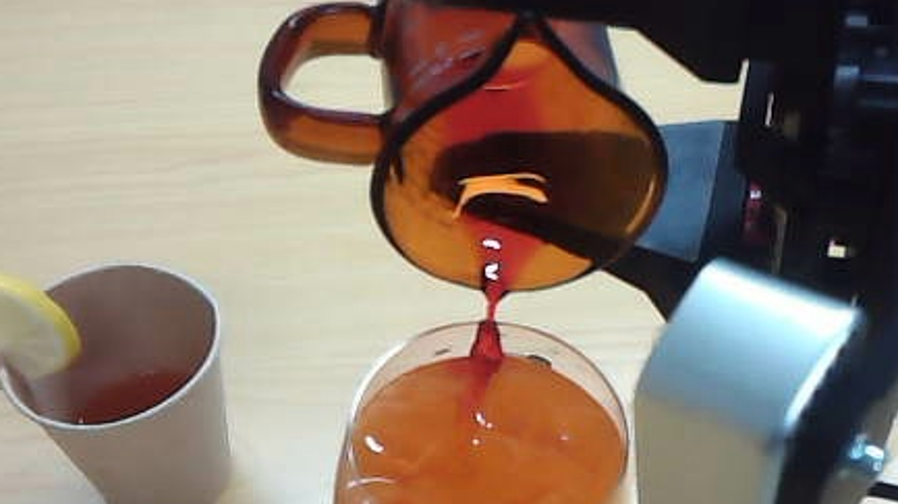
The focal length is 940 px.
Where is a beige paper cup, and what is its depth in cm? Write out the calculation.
Location: (148, 326)
Edges: (51, 288), (228, 472)
Apparent size = √((228 - 51)² + (472 - 288)²) = 255 px
Physical size ≈ 9.9 cm
Distance = focal length · physical size / apparent size = 940 · 9.9 / 255 = 36.5 cm
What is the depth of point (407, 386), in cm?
23.2
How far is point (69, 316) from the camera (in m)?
0.361
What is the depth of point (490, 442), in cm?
22.5
